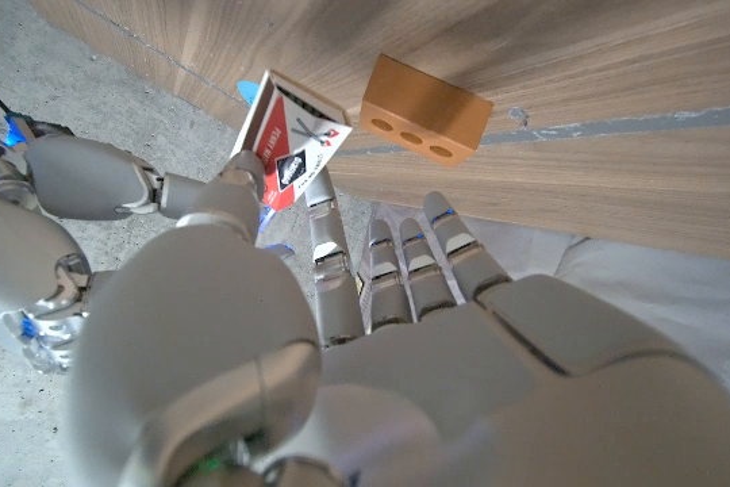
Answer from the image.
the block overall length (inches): 4
